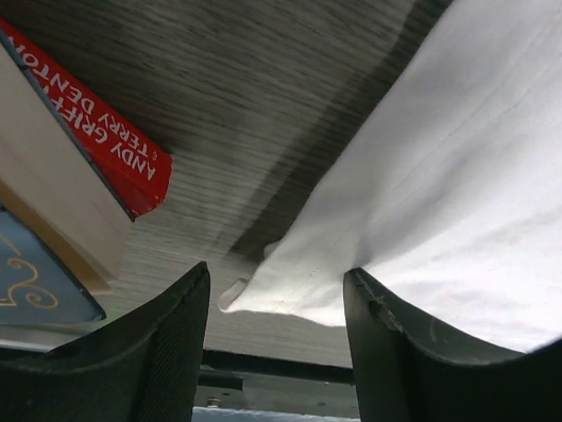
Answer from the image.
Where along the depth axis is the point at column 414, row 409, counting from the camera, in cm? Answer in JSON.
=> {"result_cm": 6.8}
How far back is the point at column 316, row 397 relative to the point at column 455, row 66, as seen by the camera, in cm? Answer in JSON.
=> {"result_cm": 24.5}
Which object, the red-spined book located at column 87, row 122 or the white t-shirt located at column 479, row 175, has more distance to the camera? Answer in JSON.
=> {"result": "white t-shirt"}
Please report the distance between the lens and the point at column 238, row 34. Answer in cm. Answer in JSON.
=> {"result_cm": 8.4}
